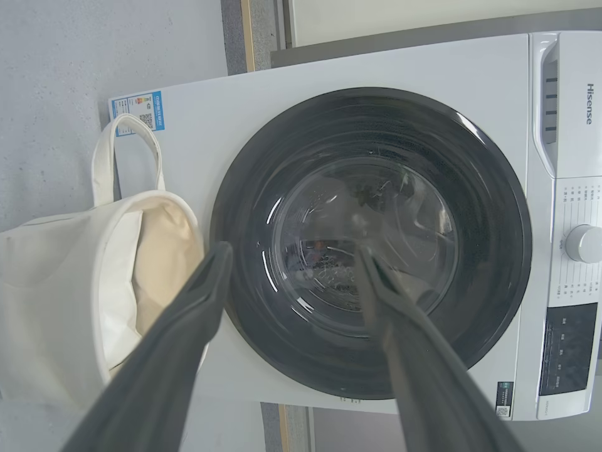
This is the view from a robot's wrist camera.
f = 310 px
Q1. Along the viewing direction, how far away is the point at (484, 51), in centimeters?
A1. approx. 41.1 centimeters

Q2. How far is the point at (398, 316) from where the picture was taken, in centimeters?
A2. approx. 7.3 centimeters

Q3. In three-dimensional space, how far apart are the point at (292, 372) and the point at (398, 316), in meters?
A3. approx. 0.506 meters

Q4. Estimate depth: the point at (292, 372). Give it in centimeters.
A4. approx. 52.4 centimeters

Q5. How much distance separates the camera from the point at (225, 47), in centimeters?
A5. approx. 110.0 centimeters

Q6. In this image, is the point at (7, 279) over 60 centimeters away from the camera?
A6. no

